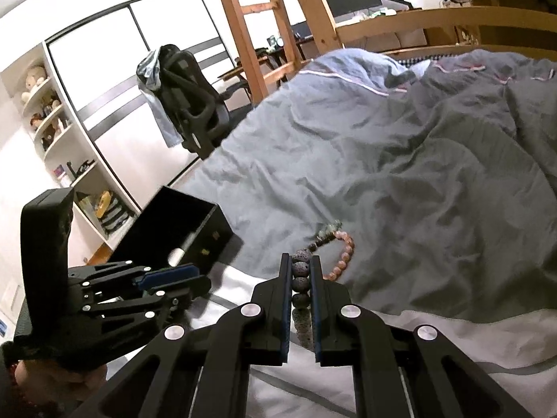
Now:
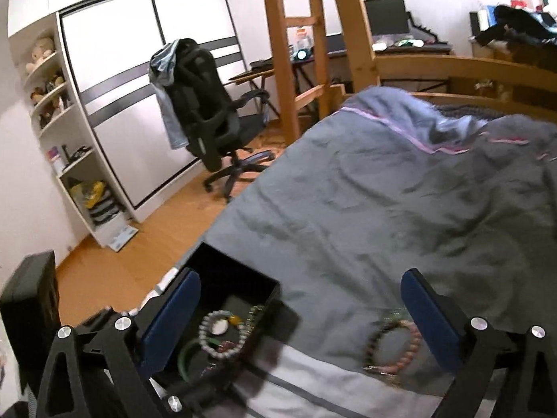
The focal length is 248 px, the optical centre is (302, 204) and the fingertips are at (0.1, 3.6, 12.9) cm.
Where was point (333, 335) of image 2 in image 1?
[270, 252]
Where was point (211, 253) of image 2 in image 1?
[168, 194]
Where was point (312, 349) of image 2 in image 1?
[250, 267]
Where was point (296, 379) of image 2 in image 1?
[233, 296]
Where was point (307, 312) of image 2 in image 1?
[249, 236]
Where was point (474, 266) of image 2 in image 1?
[418, 175]
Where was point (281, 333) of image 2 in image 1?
[227, 257]
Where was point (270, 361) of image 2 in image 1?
[215, 282]
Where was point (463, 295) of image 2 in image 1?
[406, 202]
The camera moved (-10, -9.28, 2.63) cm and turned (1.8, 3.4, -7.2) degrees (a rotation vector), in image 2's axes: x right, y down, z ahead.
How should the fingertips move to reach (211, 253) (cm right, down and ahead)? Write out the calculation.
Match in image 1: (168, 194)
Lens distortion: too large to triangulate
Estimated depth: about 29.3 cm
Right of the camera: about -11.5 cm
Down from the camera: about 6.3 cm
From the fingertips = (right, down, depth) - fingertips = (-11.5, 6.3, 29.3) - (0.1, 3.6, 12.9) = (-11.6, 2.7, 16.4) cm
Between the fingers? no
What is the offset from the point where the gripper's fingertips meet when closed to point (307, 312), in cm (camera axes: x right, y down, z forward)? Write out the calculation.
Match in image 1: (249, 236)
Lens distortion: small
With the camera's turn undone = (249, 236) rotated by (-1.8, -3.4, 7.2) degrees = (229, 237)
Parallax in x = 229 - 307 = -78 px
Pixels from centre = 229 - 302 = -73 px
Depth = (focal length * move right - pixels from centre * move ahead) / parallax = (248 * (-10) - (-73) * 2.63) / (-78) = (-2480 - (-191.99)) / (-78) = -2288.01 / (-78) = 29.3 cm
Right of the camera: about 0.7 cm
Down from the camera: about 13.7 cm
From the fingertips = (right, down, depth) - fingertips = (0.7, 13.7, 29.3) - (0.1, 3.6, 12.9) = (0.6, 10.1, 16.4) cm
Between the fingers? no
